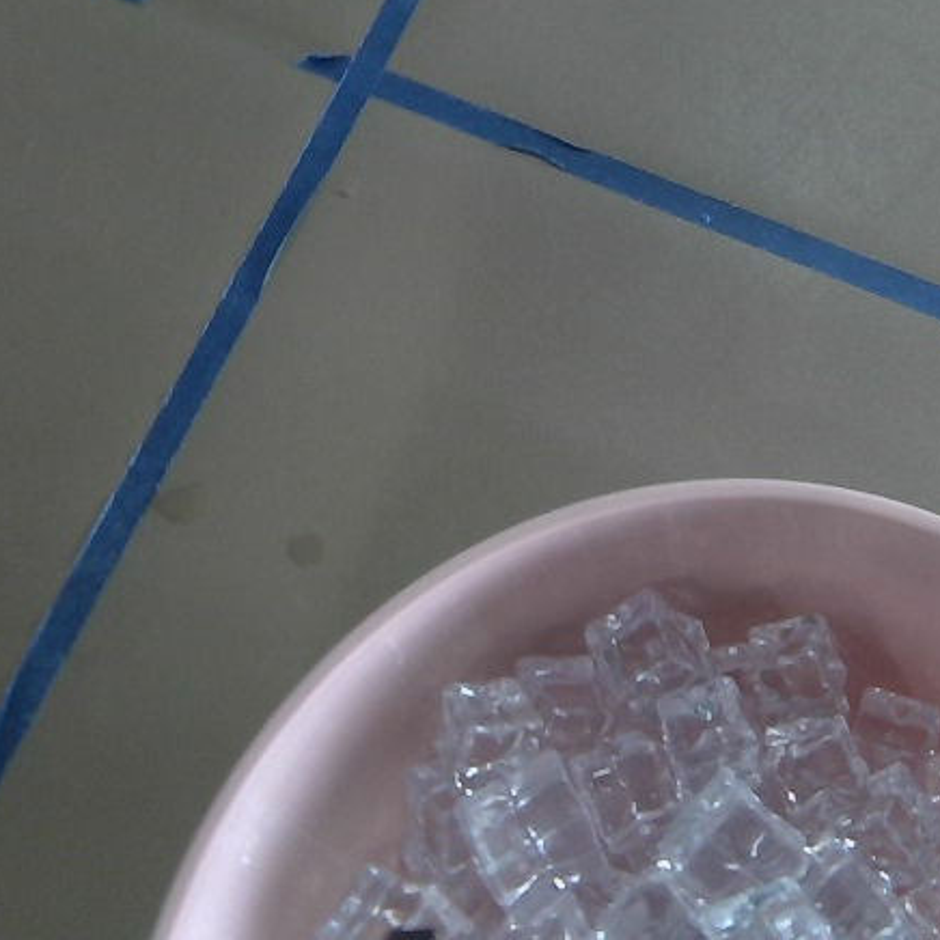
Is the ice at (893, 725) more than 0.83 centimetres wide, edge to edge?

Yes

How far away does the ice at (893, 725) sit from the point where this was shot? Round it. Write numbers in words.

Twenty-three centimetres

